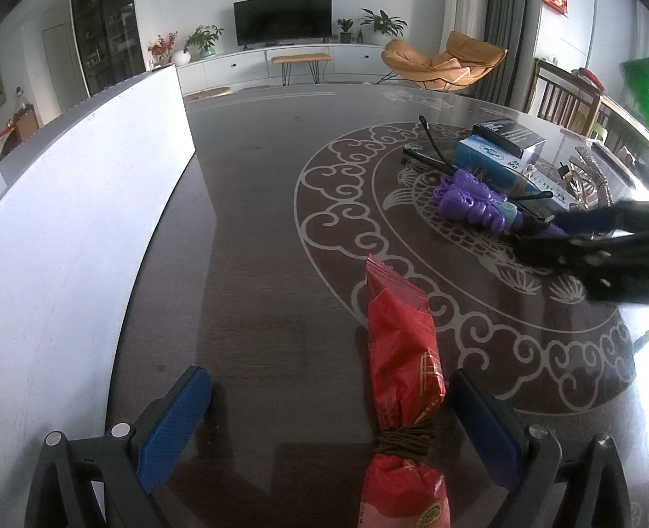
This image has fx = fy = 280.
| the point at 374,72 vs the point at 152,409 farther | point at 374,72 |
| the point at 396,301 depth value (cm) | 10.2 |
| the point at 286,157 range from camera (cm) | 23.3 |
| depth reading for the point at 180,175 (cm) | 22.2 |
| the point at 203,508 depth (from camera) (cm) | 7.3 |
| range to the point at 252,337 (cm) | 12.5 |
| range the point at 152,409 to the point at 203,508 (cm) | 4.9 |
